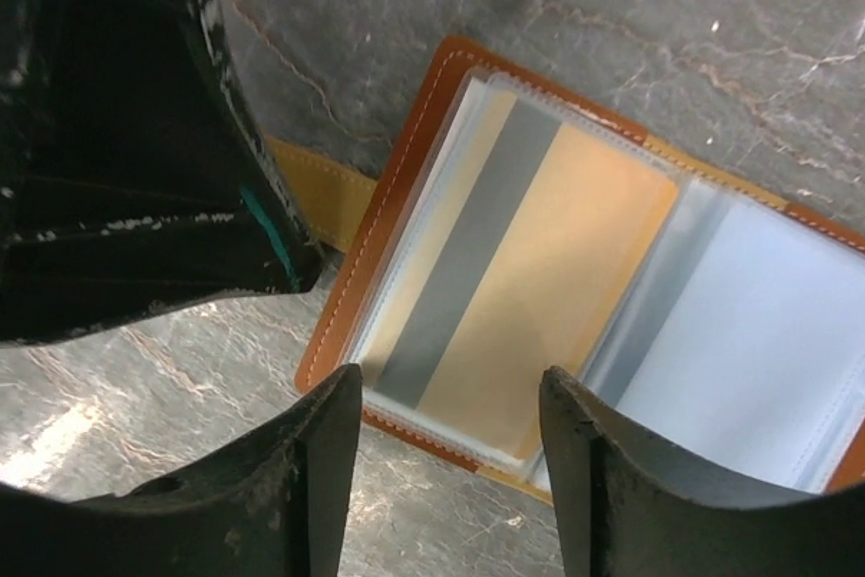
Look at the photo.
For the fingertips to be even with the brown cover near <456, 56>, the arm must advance 6.2 centimeters.
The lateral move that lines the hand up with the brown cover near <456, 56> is 0.3 centimeters right.
